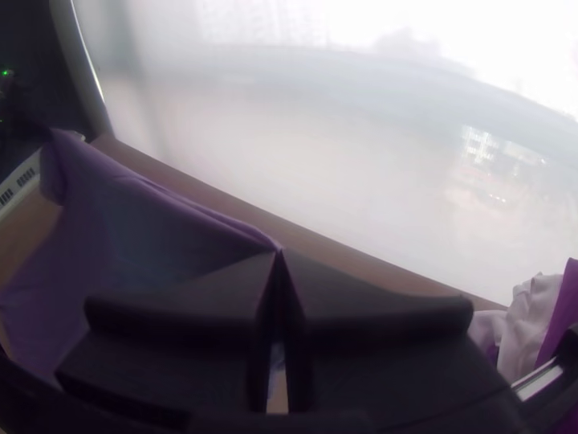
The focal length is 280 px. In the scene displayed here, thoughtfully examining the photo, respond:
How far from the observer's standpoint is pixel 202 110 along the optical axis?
2.000 feet

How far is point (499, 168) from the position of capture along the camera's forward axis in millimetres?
314

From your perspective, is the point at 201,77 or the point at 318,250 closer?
the point at 318,250

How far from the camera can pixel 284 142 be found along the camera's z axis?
1.758ft

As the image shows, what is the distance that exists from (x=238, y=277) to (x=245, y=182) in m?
0.644

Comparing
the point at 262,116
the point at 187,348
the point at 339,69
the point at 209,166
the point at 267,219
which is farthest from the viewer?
the point at 209,166

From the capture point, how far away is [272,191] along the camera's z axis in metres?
0.660

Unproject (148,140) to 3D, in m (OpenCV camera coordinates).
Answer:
(-0.509, -0.266, 0.874)

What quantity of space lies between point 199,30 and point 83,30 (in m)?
0.768

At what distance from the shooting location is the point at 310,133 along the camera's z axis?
485mm

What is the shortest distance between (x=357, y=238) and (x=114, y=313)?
0.582 meters

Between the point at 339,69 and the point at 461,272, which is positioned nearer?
the point at 339,69

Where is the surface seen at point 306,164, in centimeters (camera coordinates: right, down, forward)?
(3.5, -10.4, 54.2)

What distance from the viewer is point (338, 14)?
0.992 ft

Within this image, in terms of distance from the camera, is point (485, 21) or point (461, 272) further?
point (461, 272)

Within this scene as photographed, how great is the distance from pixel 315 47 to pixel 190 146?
504mm

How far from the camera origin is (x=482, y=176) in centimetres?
34.0

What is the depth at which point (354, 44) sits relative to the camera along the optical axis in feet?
1.069

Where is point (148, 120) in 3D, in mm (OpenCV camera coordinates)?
(-467, -309, 791)

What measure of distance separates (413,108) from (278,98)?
9.56 inches

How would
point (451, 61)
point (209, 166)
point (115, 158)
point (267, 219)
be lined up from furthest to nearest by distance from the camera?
point (209, 166) > point (115, 158) > point (267, 219) > point (451, 61)

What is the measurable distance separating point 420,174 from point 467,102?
0.490ft

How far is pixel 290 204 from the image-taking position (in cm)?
65.2
